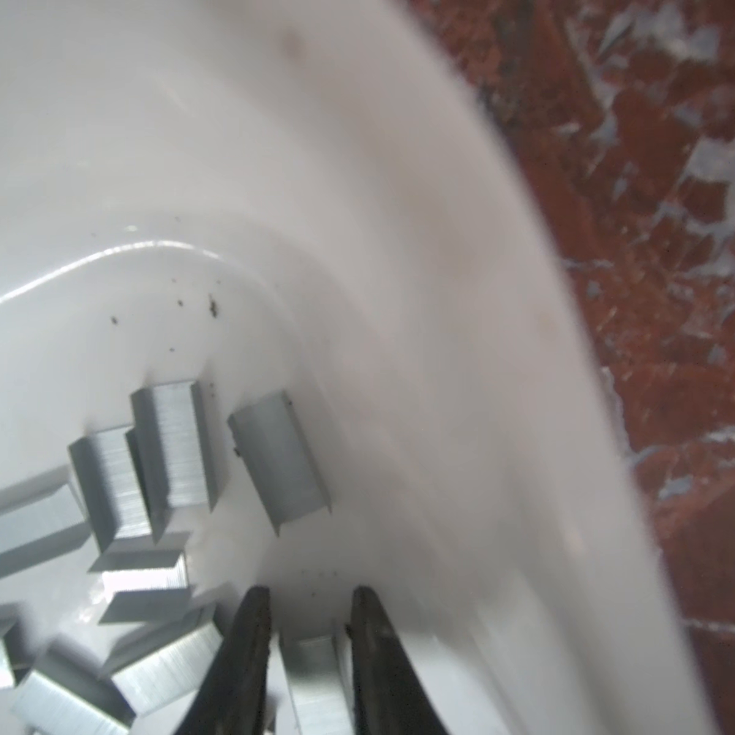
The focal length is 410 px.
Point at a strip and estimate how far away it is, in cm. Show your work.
Location: (266, 430)
Edge pixels: (253, 403), (304, 515)
Size in the image = sqrt((304 - 253)^2 + (515 - 403)^2) = 123 px
Real size: about 2.5 cm
Distance = focal length * real size / size in the image = 410 * 2.5 / 123 = 8.3 cm
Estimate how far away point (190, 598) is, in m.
0.094
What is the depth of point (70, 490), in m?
0.090
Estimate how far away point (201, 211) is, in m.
0.081
